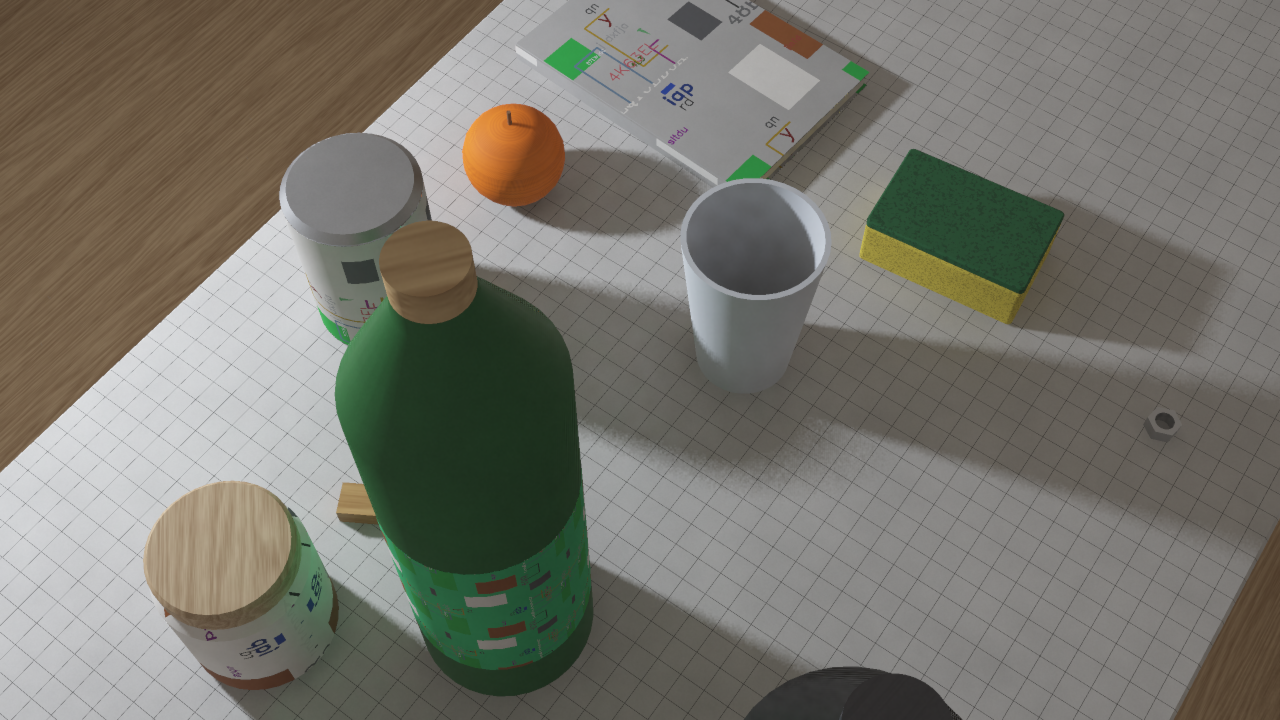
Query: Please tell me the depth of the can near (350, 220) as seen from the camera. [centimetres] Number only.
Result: 70.8
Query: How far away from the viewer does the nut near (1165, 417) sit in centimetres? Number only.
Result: 76.8
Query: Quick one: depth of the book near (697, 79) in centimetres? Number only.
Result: 88.7
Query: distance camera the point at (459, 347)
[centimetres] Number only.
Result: 46.7
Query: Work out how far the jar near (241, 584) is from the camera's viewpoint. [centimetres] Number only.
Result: 62.3
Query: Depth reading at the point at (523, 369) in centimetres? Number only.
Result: 48.9
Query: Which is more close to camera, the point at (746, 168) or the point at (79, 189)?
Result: point at (746, 168)
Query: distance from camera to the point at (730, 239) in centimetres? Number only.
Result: 75.1
